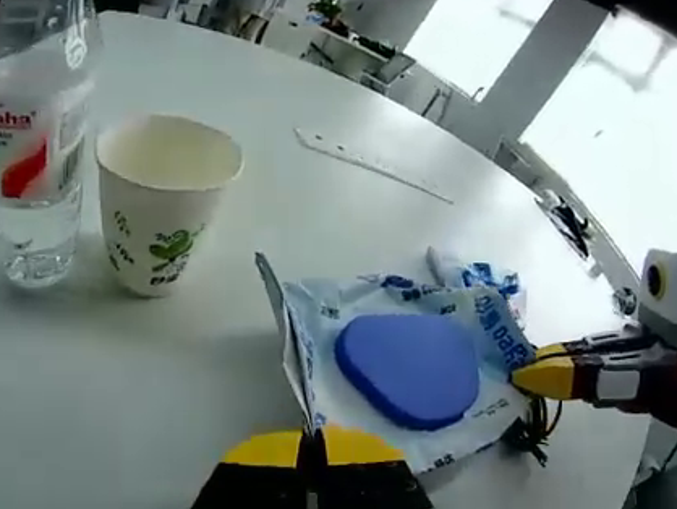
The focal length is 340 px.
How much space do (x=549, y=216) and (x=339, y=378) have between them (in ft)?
4.829

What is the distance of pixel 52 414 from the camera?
0.098m

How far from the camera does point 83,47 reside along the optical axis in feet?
0.270

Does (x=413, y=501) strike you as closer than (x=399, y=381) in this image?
Yes

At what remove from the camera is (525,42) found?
248.5cm

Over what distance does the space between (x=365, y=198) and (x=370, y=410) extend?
0.882 feet

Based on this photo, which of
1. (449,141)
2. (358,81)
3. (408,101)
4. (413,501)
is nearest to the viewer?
(413,501)

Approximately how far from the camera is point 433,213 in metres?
0.467

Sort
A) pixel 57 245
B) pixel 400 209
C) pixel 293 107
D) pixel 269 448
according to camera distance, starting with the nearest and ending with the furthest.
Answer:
pixel 269 448, pixel 57 245, pixel 400 209, pixel 293 107

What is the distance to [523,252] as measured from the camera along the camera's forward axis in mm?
613

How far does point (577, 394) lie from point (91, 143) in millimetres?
416

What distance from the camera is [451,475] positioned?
0.598 ft

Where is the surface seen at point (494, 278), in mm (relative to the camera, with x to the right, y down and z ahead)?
(201, 27, 406)

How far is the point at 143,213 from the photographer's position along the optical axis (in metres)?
0.120

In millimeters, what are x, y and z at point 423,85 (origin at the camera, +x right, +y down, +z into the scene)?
(949, -1855, 3347)

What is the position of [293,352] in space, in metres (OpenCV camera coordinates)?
(-0.017, 0.039, 0.131)

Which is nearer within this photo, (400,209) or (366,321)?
(366,321)

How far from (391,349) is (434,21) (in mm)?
4714

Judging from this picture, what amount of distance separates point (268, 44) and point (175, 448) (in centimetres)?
321.4

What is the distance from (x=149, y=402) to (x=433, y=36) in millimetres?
4646

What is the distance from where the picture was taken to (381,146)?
22.15 inches

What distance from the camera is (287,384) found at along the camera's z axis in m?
0.176

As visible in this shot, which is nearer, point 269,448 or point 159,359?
point 269,448
